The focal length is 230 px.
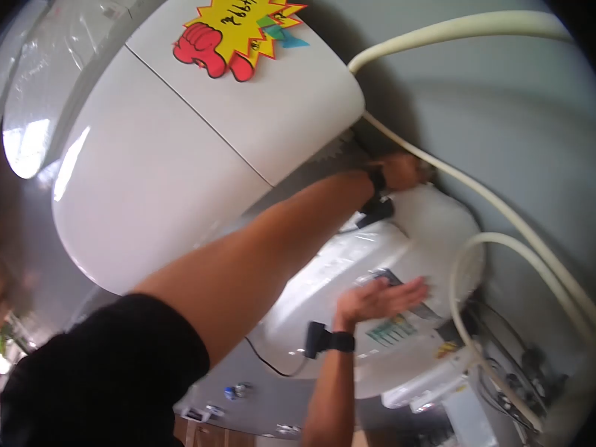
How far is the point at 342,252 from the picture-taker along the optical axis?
1.356ft

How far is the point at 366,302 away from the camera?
0.391 meters

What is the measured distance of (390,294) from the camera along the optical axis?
0.385 metres

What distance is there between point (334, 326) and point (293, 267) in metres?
0.224

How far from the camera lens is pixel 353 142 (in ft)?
2.460

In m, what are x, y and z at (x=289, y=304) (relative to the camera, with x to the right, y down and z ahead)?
(-0.017, 0.170, 0.462)

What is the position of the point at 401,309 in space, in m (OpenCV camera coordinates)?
(0.214, 0.171, 0.410)

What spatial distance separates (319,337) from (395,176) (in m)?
0.326

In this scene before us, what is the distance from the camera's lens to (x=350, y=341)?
37.6cm

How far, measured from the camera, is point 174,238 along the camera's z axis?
34.9cm

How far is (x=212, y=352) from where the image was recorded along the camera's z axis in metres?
0.136

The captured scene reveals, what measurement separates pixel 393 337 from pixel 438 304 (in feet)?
0.558

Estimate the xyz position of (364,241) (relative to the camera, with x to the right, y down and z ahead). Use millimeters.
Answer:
(118, 31, 398)

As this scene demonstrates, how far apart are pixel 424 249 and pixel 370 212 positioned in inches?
4.82

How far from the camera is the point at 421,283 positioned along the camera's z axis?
383 mm

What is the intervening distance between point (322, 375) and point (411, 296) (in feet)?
0.740

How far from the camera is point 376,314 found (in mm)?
410
